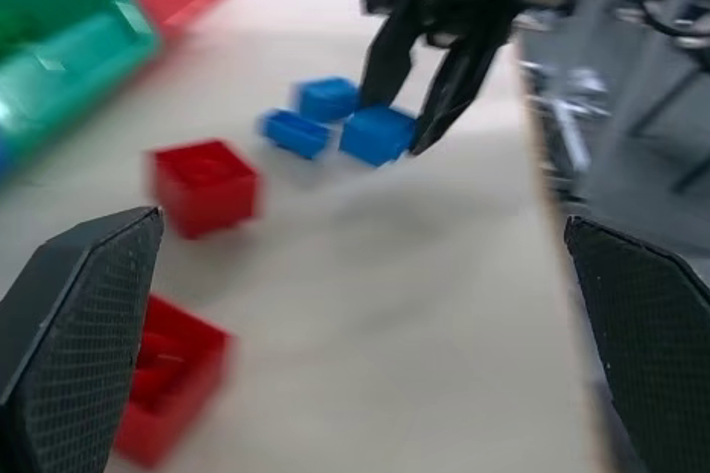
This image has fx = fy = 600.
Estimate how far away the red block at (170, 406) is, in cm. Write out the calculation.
Real span ≈ 3.7 cm
Edges: (156, 466), (192, 316)
Span in the image = √((192 − 156)² + (466 − 316)²) = 154 px
Depth = focal length × real span / span in the image = 600 × 3.7 / 154 = 14.4 cm
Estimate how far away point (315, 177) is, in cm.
27.2
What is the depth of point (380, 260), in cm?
22.9
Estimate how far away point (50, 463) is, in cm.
6.2
